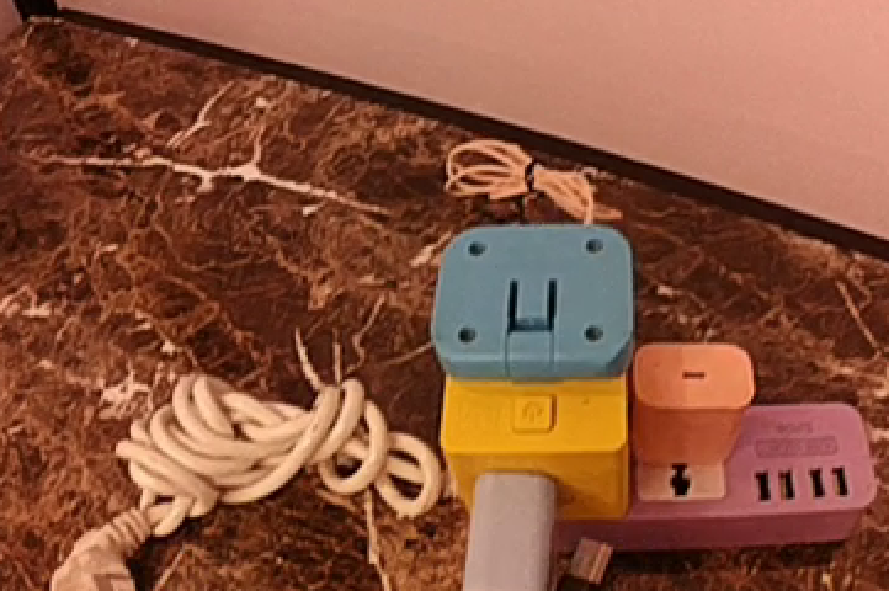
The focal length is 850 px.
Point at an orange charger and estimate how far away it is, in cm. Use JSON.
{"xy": [690, 397], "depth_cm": 28.7}
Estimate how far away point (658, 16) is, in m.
0.43
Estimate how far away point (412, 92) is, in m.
0.56
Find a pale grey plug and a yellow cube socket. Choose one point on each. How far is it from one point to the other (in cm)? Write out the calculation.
Pale grey plug: at (510, 547), depth ≈ 24.9 cm
Yellow cube socket: at (533, 442), depth ≈ 25.8 cm
Offset across the image ≈ 3.3 cm
Depth offset = 25.8 - 24.9 = 0.9 cm
Distance = √(offset across the image² + depth offset²) = √(3.3² + 0.9²) = 3.4 cm
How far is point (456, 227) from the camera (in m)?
0.45
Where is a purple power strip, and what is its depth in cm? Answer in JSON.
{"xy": [774, 491], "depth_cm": 30.5}
